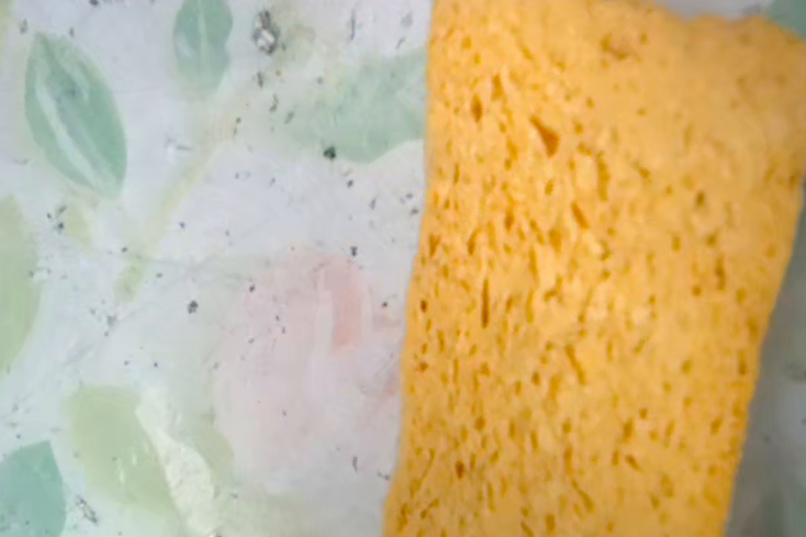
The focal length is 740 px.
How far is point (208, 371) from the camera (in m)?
0.151
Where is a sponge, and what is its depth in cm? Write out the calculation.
Location: (619, 126)
Edge pixels: (405, 368), (743, 436)
Apparent span = √((743 − 405)² + (436 − 368)²) = 345 px
True span ≈ 4.7 cm
Distance = focal length × true span ÷ apparent span = 740 × 4.7 ÷ 345 = 10.1 cm
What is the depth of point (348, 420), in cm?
14.4
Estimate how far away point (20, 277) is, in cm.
16.1
